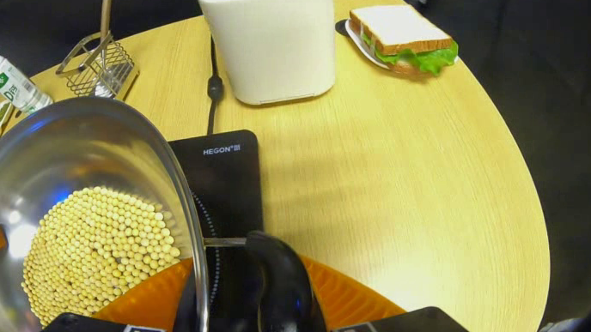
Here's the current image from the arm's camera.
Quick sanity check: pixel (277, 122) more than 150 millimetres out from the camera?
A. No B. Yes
B

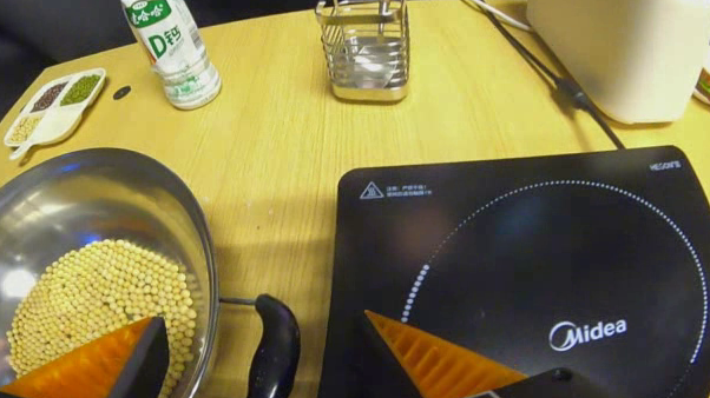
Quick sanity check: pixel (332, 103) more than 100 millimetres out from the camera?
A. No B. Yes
B

